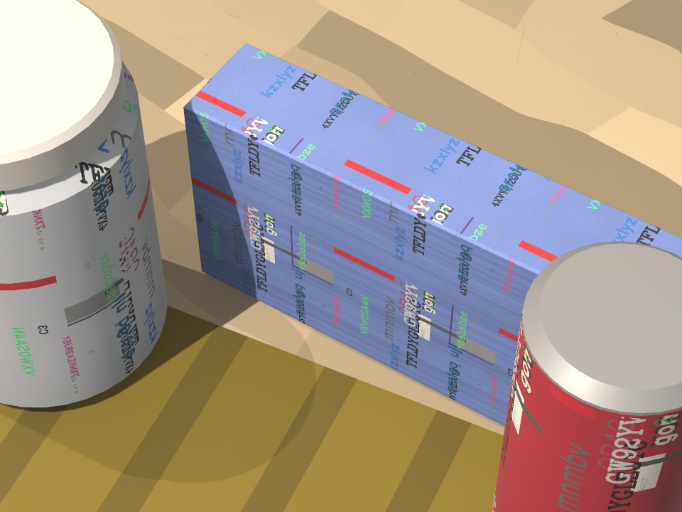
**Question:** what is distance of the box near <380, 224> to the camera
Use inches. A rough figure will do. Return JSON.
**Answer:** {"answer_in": 19}

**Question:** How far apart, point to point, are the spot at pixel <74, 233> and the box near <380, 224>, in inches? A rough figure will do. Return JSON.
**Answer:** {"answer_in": 4}

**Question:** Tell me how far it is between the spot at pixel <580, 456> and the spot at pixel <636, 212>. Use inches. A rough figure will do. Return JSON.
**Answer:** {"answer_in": 8}

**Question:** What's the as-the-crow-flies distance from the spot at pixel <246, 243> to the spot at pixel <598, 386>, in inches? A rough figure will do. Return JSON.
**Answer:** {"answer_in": 7}

